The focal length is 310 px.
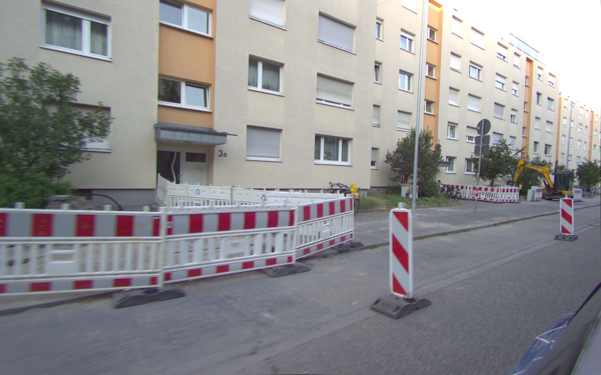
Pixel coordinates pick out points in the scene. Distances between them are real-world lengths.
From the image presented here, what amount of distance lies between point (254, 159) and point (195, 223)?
29.0 feet

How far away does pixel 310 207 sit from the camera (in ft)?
18.2

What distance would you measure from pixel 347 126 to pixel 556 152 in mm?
38417

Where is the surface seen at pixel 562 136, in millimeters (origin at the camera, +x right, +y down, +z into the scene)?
(40899, -7037, 47787)

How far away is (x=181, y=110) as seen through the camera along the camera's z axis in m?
11.5

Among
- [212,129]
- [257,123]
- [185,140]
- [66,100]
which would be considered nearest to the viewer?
[66,100]

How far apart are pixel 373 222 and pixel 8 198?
9.08 metres

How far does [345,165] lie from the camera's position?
15687 mm

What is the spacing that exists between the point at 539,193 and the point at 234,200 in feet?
89.1

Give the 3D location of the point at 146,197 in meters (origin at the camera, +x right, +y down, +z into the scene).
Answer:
(-5.18, 0.46, 10.70)

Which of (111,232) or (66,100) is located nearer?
(111,232)

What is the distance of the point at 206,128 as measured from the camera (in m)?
12.0

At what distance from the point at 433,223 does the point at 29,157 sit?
36.6ft

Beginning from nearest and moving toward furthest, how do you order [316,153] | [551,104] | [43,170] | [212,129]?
1. [43,170]
2. [212,129]
3. [316,153]
4. [551,104]

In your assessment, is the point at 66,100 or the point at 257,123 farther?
the point at 257,123

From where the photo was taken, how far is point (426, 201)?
1658cm

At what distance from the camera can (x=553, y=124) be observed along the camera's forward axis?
3884cm

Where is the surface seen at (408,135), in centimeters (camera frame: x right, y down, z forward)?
(703, -293, 1943)

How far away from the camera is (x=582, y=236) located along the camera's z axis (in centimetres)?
935

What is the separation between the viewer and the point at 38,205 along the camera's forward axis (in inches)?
258

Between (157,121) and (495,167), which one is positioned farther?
(495,167)

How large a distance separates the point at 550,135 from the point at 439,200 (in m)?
31.5

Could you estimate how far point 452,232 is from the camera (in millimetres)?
9235
